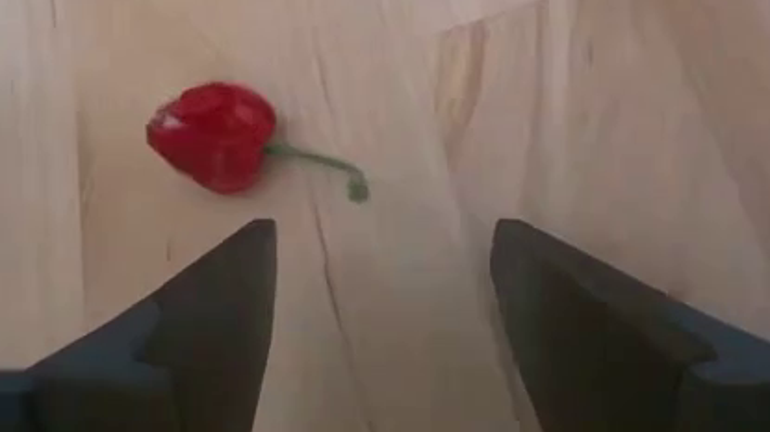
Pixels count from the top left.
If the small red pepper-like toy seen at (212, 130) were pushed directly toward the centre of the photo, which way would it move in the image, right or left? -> right
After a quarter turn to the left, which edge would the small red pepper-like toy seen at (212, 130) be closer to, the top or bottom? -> bottom
